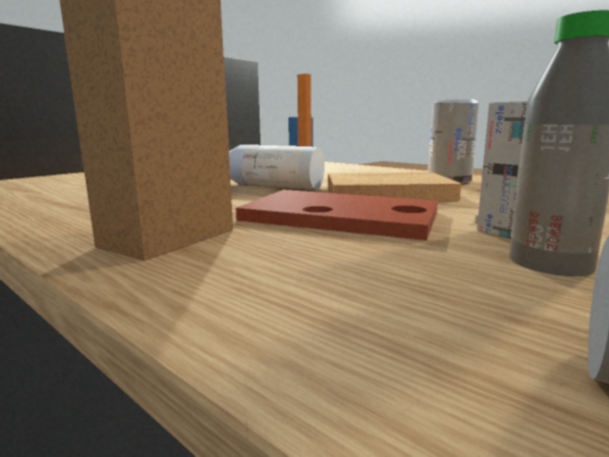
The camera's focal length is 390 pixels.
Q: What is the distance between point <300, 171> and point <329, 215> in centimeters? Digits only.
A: 17.8
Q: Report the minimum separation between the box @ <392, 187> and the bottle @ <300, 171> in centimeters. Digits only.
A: 0.7
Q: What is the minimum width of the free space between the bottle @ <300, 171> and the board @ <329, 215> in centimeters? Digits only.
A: 5.2
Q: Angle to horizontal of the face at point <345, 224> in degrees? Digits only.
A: 90
